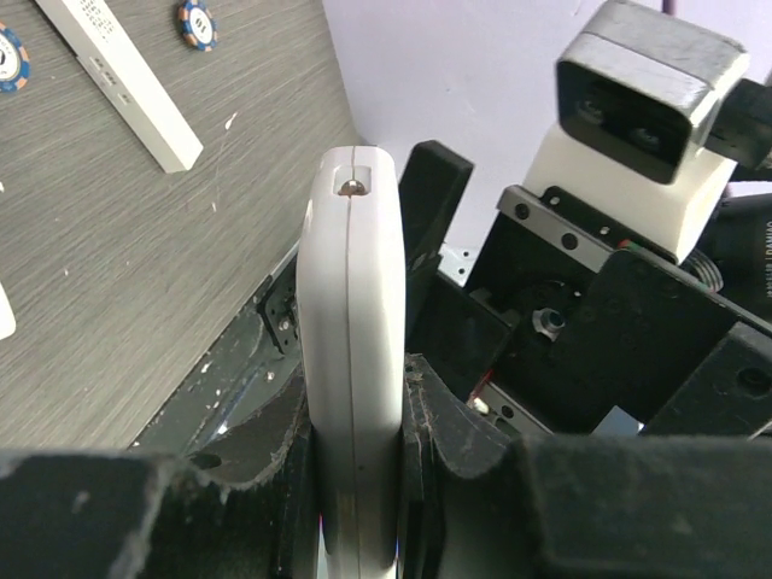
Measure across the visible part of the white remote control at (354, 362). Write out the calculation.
True size ≈ 1.6 cm
Edges: (303, 362), (403, 362)
Size in the image = 403 − 303 = 100 px
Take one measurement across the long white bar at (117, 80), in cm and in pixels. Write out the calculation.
True size ≈ 3.6 cm
Edges: (102, 92), (145, 61)
Size in the image = √((145 − 102)² + (92 − 61)²) = 53 px
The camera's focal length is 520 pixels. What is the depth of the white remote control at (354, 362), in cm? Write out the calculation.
Depth = focal length × true size ÷ size in the image = 520 × 1.6 ÷ 100 = 8.3 cm
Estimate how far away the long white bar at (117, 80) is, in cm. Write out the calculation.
Depth = focal length × true size ÷ size in the image = 520 × 3.6 ÷ 53 = 35.3 cm
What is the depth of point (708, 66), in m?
0.13
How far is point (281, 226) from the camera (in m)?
0.57
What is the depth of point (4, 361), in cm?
29.4
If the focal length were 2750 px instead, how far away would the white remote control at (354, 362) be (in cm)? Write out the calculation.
Depth = focal length × true size ÷ size in the image = 2750 × 1.6 ÷ 100 = 44.0 cm
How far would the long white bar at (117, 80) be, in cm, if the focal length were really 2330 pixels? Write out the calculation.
Depth = focal length × true size ÷ size in the image = 2330 × 3.6 ÷ 53 = 158.3 cm
